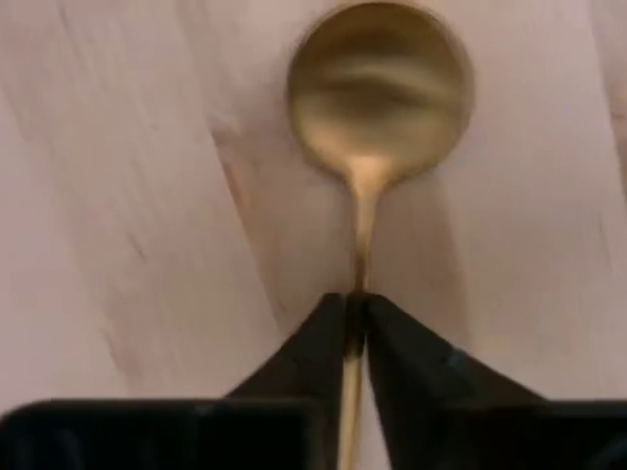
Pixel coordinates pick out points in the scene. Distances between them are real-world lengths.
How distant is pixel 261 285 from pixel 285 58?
0.054 meters

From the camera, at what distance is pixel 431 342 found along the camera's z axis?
0.076 metres

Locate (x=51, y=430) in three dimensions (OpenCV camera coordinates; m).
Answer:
(-0.021, 0.016, 0.034)

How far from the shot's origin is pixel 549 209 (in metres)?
0.098

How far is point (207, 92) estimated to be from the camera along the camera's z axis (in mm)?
97

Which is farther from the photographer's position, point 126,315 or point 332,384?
point 126,315

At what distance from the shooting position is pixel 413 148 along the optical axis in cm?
8.8

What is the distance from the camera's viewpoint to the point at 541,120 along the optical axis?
0.309ft

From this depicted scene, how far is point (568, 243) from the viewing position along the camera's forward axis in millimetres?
99

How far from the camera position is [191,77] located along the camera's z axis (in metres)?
0.097

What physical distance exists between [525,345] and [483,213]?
1.43 inches

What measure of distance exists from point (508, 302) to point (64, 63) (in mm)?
120

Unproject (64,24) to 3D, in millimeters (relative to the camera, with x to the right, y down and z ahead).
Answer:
(-57, -48, 97)

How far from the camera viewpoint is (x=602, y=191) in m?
0.096

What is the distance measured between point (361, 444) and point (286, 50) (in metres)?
0.096

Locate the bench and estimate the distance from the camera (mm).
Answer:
(76,235), 106 mm

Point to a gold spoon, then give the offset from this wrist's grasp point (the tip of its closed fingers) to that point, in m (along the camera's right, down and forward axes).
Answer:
[378,90], offset (0.001, -0.049, -0.022)

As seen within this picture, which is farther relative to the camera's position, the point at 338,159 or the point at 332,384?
the point at 338,159
